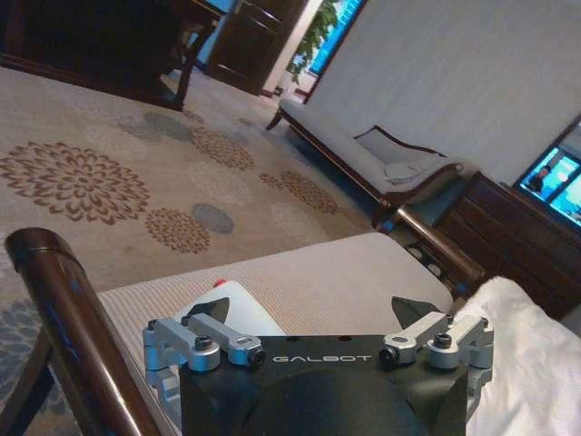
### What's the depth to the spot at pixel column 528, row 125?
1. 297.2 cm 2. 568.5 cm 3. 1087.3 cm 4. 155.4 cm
1.

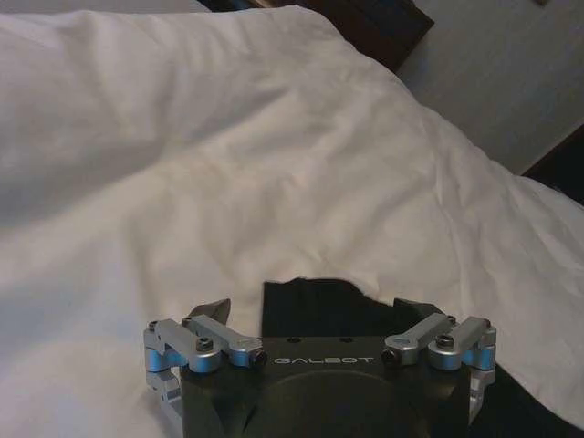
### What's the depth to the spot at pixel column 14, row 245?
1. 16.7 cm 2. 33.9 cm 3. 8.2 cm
1.

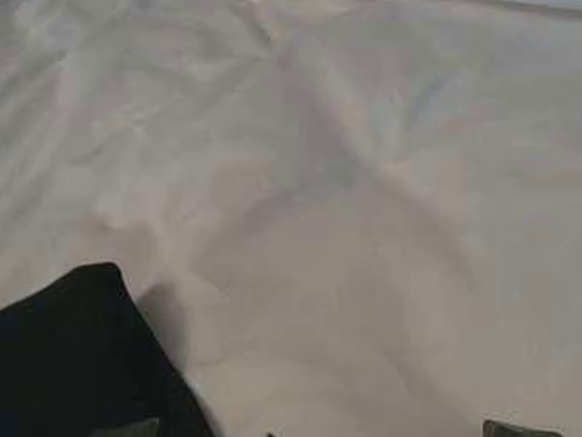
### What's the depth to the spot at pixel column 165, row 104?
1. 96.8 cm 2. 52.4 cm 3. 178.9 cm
2.

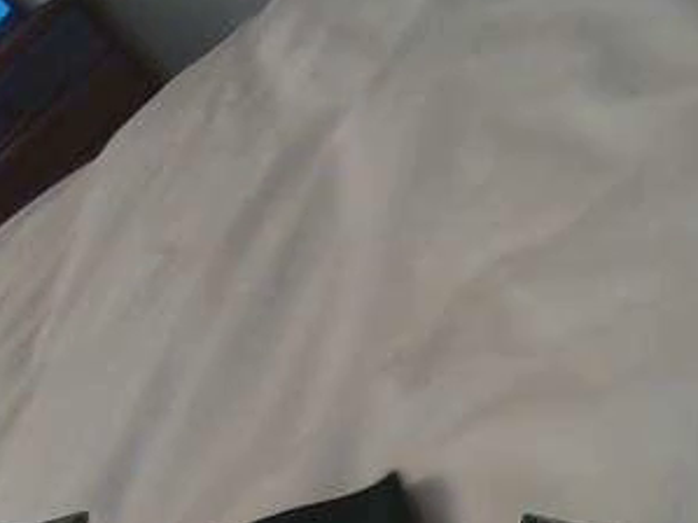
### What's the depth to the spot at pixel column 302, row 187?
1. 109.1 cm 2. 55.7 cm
2.

